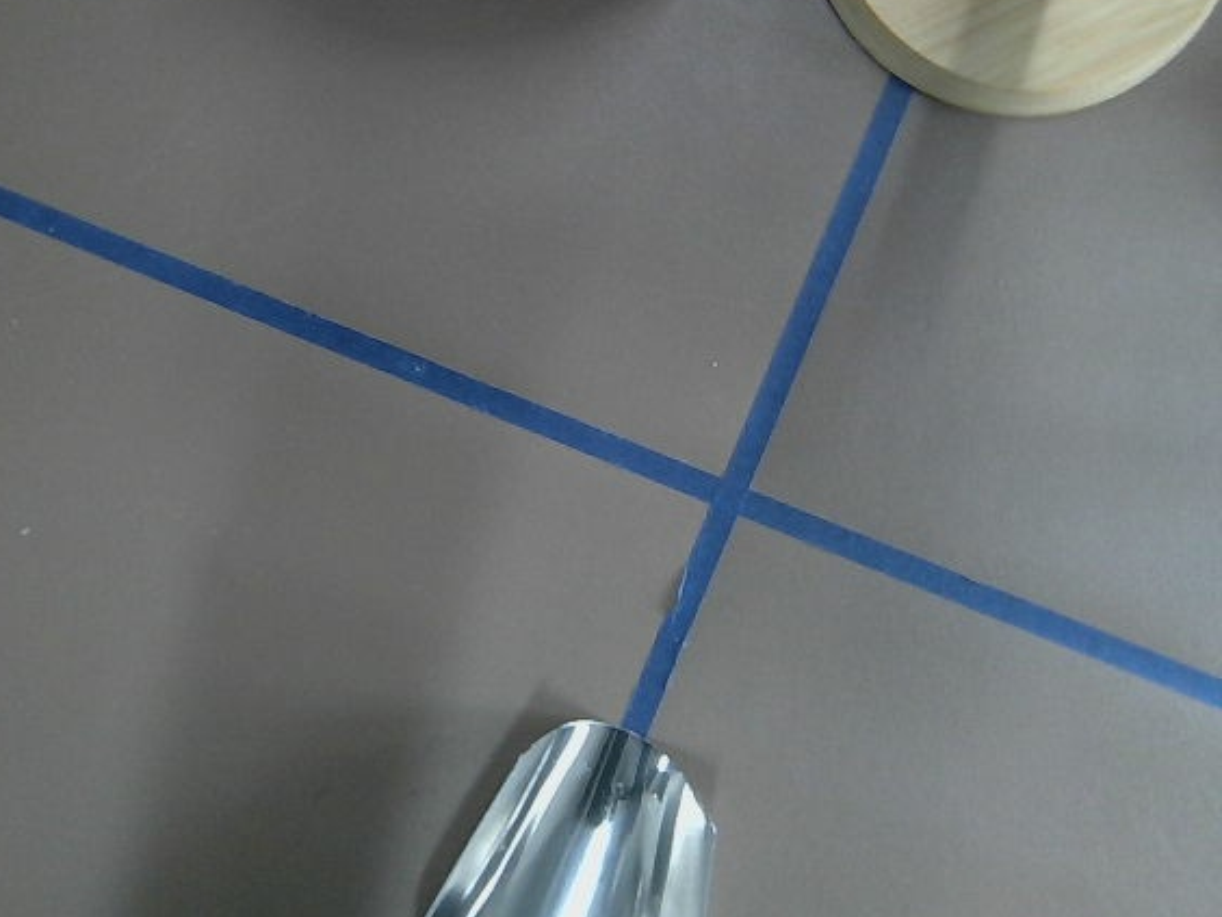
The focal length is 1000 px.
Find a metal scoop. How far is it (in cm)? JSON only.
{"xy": [594, 842], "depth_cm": 33.1}
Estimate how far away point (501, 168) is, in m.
0.35
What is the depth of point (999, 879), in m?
0.35
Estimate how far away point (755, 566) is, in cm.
35.0
